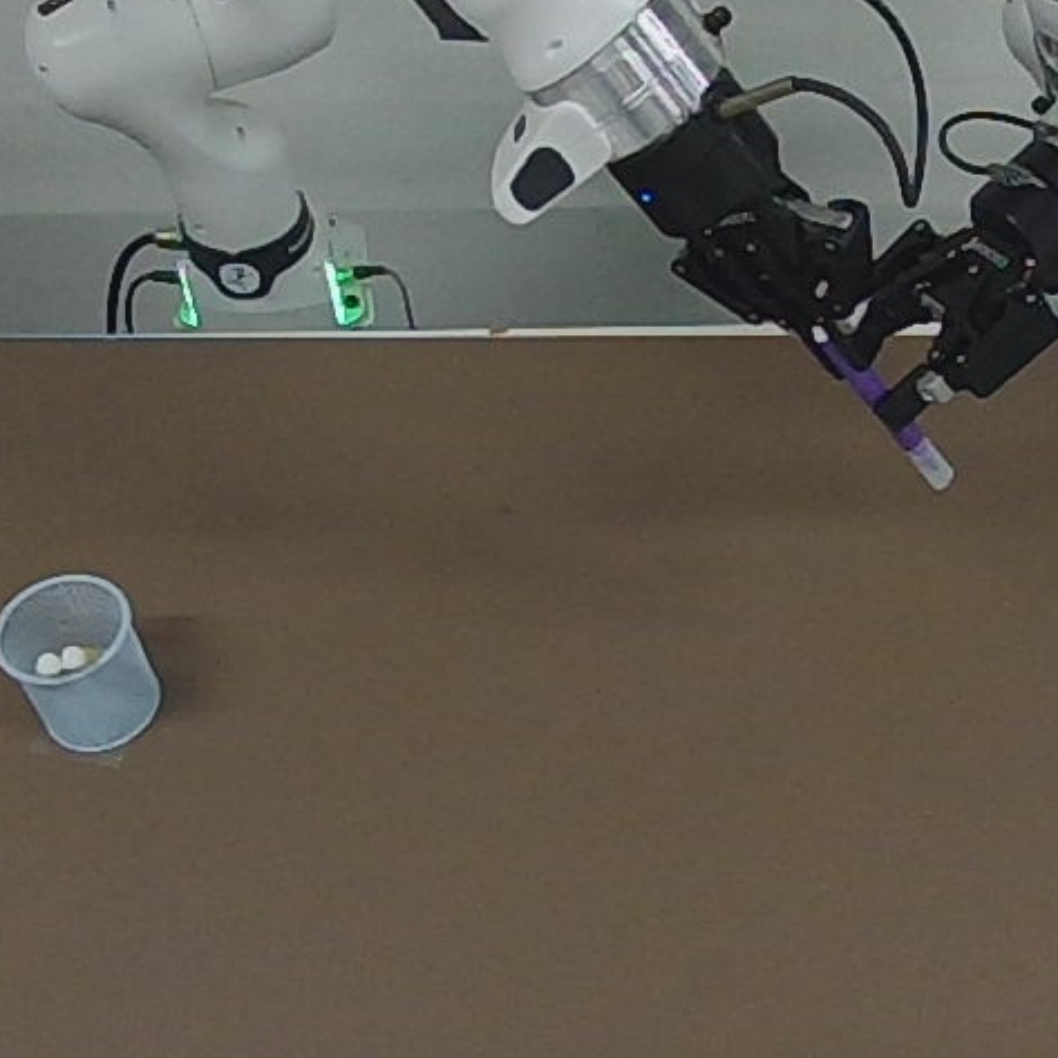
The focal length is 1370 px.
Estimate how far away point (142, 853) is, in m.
0.943
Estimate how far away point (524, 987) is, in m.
0.895
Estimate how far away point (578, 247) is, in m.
1.961
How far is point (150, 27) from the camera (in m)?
1.079
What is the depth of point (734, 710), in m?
1.018
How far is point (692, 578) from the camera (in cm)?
108.6
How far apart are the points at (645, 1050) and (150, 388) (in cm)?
71.7
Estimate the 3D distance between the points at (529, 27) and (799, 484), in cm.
58.8
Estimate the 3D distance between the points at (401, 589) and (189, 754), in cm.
20.0
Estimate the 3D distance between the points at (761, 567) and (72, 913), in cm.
55.6
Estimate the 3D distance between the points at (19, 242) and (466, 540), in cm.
119.4
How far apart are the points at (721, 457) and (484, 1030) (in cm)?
51.0
